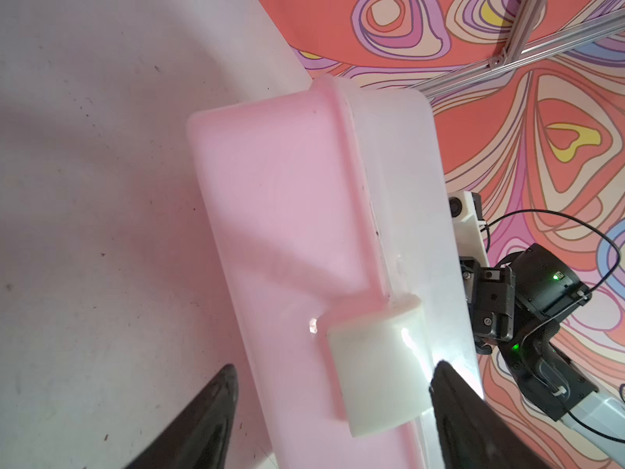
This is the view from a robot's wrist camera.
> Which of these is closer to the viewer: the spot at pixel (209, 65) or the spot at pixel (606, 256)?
The spot at pixel (209, 65)
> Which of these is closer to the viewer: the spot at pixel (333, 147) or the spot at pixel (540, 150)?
The spot at pixel (333, 147)
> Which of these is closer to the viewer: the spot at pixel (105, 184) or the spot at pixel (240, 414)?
The spot at pixel (105, 184)
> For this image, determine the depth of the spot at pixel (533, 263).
27.7 cm
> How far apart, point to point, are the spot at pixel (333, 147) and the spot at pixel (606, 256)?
76.8 cm
